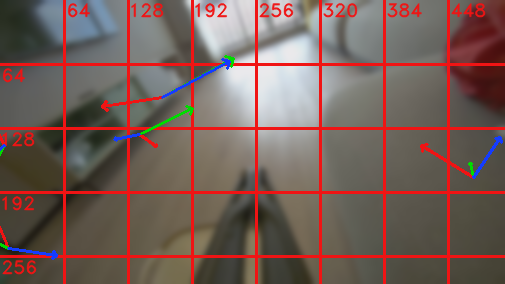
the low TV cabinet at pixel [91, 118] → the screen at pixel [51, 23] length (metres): 0.78
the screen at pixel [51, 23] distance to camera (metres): 1.36
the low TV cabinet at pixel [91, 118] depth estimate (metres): 1.38
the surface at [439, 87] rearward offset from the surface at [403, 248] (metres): 0.11
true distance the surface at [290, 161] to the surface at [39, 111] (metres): 1.66
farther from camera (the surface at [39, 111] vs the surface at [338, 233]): surface at [39, 111]
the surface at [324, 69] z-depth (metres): 1.51
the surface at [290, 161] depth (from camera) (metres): 0.84
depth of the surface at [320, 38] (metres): 2.02
